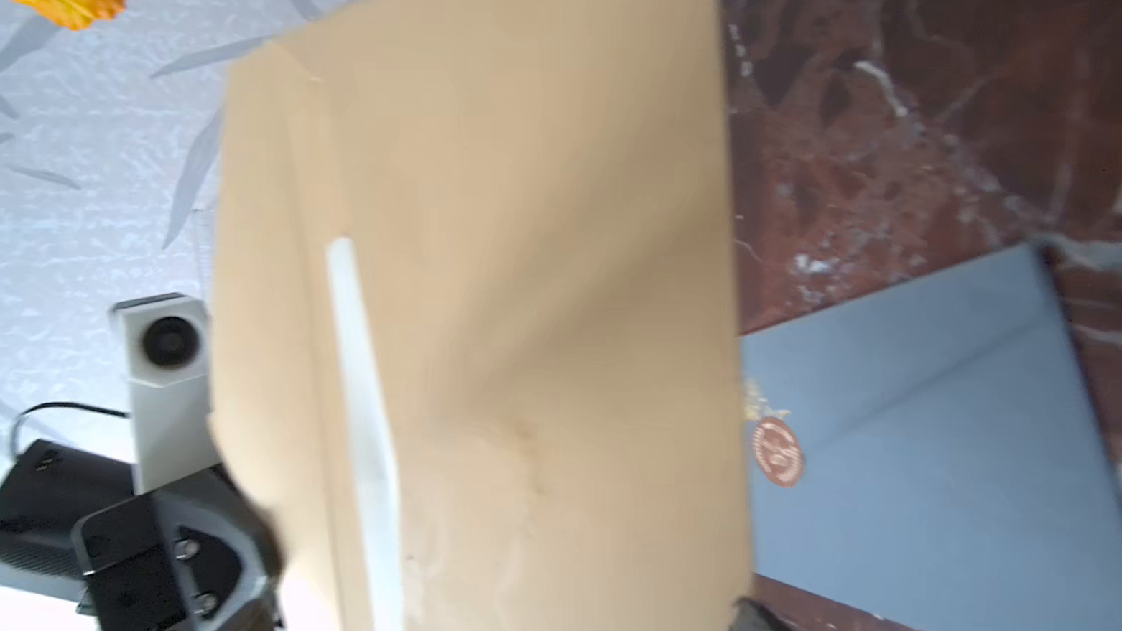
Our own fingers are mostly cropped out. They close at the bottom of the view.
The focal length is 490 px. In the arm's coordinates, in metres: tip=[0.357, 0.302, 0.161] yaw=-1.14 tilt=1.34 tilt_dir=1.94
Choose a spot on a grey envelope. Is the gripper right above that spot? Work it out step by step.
Grey envelope: pixel (952, 515)
Where the gripper would land: (1079, 499)
Gap right in the image ≈ -0.022 m
Gap up in the image ≈ -0.025 m
Image right, in the arm's axes = (cos(yaw), sin(yaw)) = (cos(-1.14), sin(-1.14)) = (0.418, -0.909)
Image up, in the arm's axes = (-sin(yaw), cos(yaw)) = (0.909, 0.418)
Move = gap right × image right + gap up × image up = -0.022 × (0.418, -0.909) + (-0.025) × (0.909, 0.418) = (-0.032, 0.010) m
Goal = tip + move = (0.357, 0.302) + (-0.032, 0.010) = (0.325, 0.312) m
Length of the move = √((-0.032)² + 0.010²) = 0.034 m
Lined up (within 0.02 m)? 0.034 ≥ 0.02, so no
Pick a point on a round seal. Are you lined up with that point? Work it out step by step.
Round seal: pixel (780, 458)
Where the gripper would land: (1079, 499)
Gap right in the image ≈ -0.087 m
Gap up in the image ≈ -0.049 m (as if seen from straight overhead; perspective puts the point's pixel above the landing spot)
Image right, in the arm's axes = (cos(yaw), sin(yaw)) = (cos(-1.14), sin(-1.14)) = (0.418, -0.909)
Image up, in the arm's axes = (-sin(yaw), cos(yaw)) = (0.909, 0.418)
Move = gap right × image right + gap up × image up = -0.087 × (0.418, -0.909) + (-0.049) × (0.909, 0.418) = (-0.081, 0.059) m
Goal = tip + move = (0.357, 0.302) + (-0.081, 0.059) = (0.276, 0.361) m
Length of the move = √((-0.081)² + 0.059²) = 0.100 m
Lined up (within 0.02 m)? 0.100 ≥ 0.02, so no
